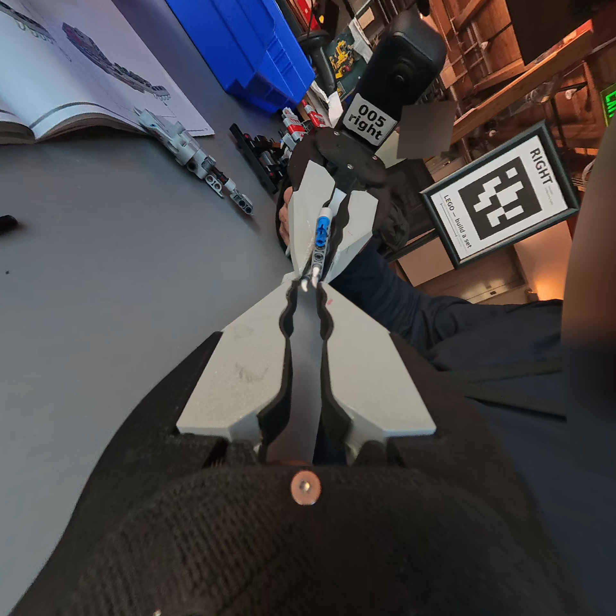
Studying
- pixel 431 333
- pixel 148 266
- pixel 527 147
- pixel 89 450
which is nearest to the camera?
pixel 89 450

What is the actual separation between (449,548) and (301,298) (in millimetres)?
246

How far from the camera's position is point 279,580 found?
0.130 ft

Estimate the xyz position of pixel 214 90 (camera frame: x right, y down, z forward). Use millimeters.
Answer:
(-121, -282, 335)

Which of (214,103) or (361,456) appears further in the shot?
(214,103)

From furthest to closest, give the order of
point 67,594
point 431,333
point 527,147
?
point 527,147, point 431,333, point 67,594

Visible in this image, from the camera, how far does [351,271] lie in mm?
354

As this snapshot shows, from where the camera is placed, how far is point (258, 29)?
0.313 m

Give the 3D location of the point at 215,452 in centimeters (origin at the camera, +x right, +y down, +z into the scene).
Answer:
(-2.1, 3.4, 6.0)

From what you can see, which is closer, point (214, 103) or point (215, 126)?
point (215, 126)

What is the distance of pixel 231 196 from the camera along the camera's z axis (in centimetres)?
23.4

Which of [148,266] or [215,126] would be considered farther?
[215,126]

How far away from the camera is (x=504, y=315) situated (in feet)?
1.096

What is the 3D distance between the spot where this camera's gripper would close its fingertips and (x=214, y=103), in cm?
30.9

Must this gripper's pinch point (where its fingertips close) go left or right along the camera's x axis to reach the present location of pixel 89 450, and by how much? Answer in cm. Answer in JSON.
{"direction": "left", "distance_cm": 8.1}

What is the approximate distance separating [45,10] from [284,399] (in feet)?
0.938

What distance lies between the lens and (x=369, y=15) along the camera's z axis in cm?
459.3

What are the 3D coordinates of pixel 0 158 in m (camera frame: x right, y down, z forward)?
(-0.135, -0.066, 0.114)

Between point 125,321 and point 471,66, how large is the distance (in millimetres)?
7191

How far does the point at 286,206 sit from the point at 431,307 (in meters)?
0.285

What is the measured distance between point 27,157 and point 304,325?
0.209m

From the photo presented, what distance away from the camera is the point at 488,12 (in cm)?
409.7

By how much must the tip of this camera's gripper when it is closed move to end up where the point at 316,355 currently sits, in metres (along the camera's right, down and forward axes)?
(0.009, 0.062, 0.103)

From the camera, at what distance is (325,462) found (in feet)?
0.716

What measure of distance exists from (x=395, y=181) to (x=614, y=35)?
10.091 ft

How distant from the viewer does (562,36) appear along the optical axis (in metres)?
2.602

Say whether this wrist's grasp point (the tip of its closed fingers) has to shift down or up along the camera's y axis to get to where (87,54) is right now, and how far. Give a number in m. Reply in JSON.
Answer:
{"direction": "up", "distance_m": 0.160}
